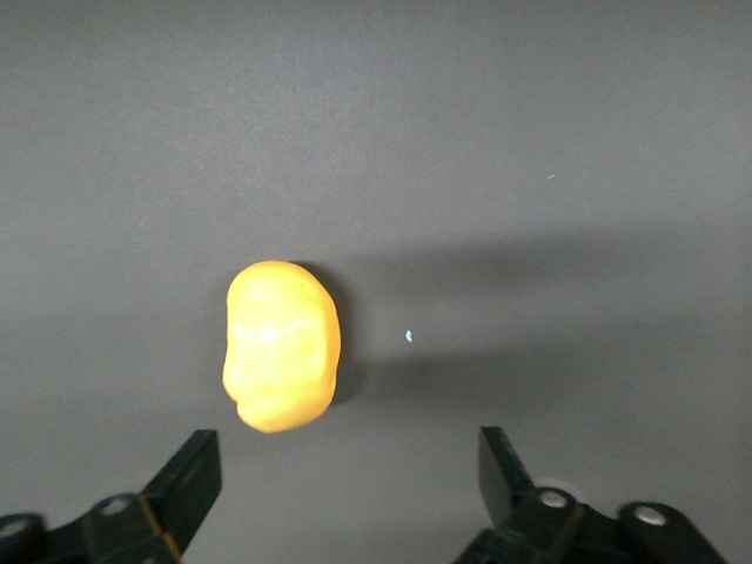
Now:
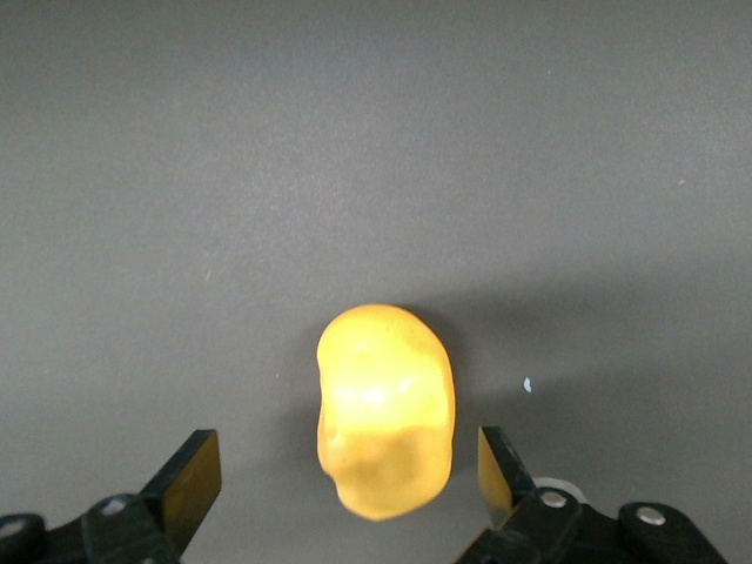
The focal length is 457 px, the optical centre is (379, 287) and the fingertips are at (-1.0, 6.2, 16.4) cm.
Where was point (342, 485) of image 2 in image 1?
[240, 403]
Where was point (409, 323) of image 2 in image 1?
[301, 279]
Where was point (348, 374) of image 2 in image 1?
[249, 318]
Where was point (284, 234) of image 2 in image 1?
[210, 191]
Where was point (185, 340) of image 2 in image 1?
[121, 276]
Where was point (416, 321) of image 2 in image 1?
[310, 277]
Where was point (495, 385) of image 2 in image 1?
[379, 334]
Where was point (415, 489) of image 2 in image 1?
[301, 410]
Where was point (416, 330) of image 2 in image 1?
[306, 285]
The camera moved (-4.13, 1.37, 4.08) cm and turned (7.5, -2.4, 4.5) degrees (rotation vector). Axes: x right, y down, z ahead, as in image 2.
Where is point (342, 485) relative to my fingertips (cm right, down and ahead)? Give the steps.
Same point in image 1: (240, 403)
Lens distortion: small
With the camera's turn undone = (240, 403) rotated by (-7.5, 2.4, -4.5) degrees = (267, 478)
Parallax in x = 267 − 342 = -75 px
Pixels from centre = 267 − 379 = -112 px
Depth = (focal length × move right − pixels from centre × move ahead) ÷ parallax = (457 × (-4.13) − (-112) × 4.08) ÷ (-75) = (-1887.41 − (-456.96)) ÷ (-75) = -1430.45 ÷ (-75) = 19.1 cm
Right of the camera = (x − centre x) × depth ÷ focal length = (342 − 379) × 19.1 ÷ 457 = -1.5 cm
Down from the camera = (y − centre y) × depth ÷ focal length = (485 − 287) × 19.1 ÷ 457 = 8.3 cm
From the fingertips = (right, down, depth) − fingertips = (-1.5, 8.3, 19.1) − (-1.0, 6.2, 16.4) = (-0.5, 2.1, 2.7) cm
Would the fingertips close on that exact spot? no
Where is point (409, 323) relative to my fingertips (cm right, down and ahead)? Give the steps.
Same point in image 1: (301, 279)
Lens distortion: small
With the camera's turn undone = (301, 279) rotated by (-7.5, 2.4, -4.5) degrees = (322, 344)
Parallax in x = 322 − 409 = -87 px
Pixels from centre = 322 − 379 = -57 px
Depth = (focal length × move right − pixels from centre × move ahead) ÷ parallax = (457 × (-4.13) − (-57) × 4.08) ÷ (-87) = (-1887.41 − (-232.56)) ÷ (-87) = -1654.85 ÷ (-87) = 19.0 cm
Right of the camera = (x − centre x) × depth ÷ focal length = (409 − 379) × 19.0 ÷ 457 = 1.2 cm
Down from the camera = (y − centre y) × depth ÷ focal length = (323 − 287) × 19.0 ÷ 457 = 1.5 cm
From the fingertips = (right, down, depth) − fingertips = (1.2, 1.5, 19.0) − (-1.0, 6.2, 16.4) = (2.2, -4.7, 2.6) cm
Would the fingertips close on that exact spot? no
